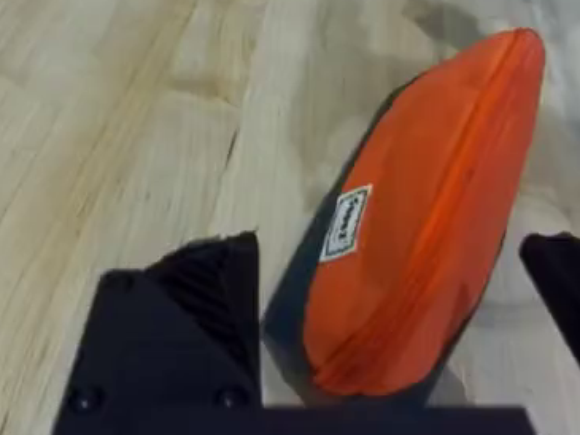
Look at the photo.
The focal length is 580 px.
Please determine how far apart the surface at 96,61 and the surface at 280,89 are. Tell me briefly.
The distance of the surface at 96,61 from the surface at 280,89 is about 11.0 centimetres.
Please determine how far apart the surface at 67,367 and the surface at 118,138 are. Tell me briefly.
The distance of the surface at 67,367 from the surface at 118,138 is about 12.4 centimetres.
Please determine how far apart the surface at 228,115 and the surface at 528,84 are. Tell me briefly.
The distance of the surface at 228,115 from the surface at 528,84 is about 15.7 centimetres.
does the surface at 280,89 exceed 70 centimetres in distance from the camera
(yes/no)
No
